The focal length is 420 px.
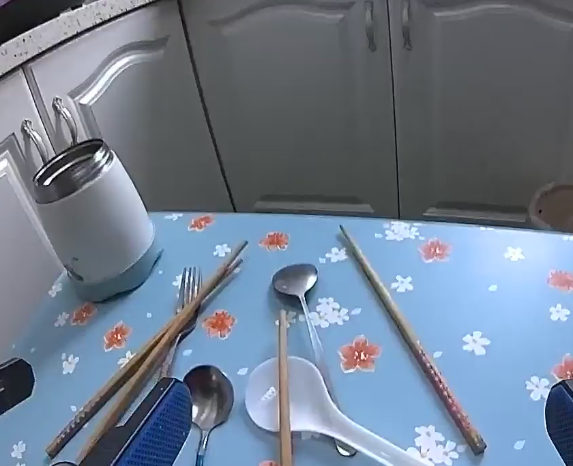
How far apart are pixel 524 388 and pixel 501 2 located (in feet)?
2.326

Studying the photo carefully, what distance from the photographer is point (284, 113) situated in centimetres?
95.1

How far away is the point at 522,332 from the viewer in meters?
0.264

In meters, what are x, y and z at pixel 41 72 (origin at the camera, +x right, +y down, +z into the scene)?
(-0.393, -0.251, 0.546)

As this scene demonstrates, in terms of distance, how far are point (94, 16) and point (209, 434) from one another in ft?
2.205

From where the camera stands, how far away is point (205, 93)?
0.979m

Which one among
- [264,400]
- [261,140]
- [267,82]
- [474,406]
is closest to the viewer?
[474,406]

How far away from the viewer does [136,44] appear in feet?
2.440

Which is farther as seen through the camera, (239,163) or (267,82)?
(239,163)

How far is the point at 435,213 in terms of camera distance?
0.984 m

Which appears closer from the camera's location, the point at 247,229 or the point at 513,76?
the point at 247,229

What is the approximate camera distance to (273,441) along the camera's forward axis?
0.801 ft

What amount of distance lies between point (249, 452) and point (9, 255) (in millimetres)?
496

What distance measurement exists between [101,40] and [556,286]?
2.543ft

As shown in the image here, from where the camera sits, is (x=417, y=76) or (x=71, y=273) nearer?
(x=71, y=273)

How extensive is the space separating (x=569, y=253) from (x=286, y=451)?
0.289 meters

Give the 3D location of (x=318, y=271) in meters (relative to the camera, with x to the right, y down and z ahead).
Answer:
(0.027, 0.033, 0.357)

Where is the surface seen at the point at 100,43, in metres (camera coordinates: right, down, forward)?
(-0.346, -0.339, 0.653)

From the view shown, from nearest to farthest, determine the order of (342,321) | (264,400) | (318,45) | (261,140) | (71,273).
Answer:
(264,400), (342,321), (71,273), (318,45), (261,140)

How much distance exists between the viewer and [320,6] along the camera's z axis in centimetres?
75.8

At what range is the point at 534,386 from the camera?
22.9 centimetres

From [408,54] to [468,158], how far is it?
0.898 ft

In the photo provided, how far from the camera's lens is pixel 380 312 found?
308mm
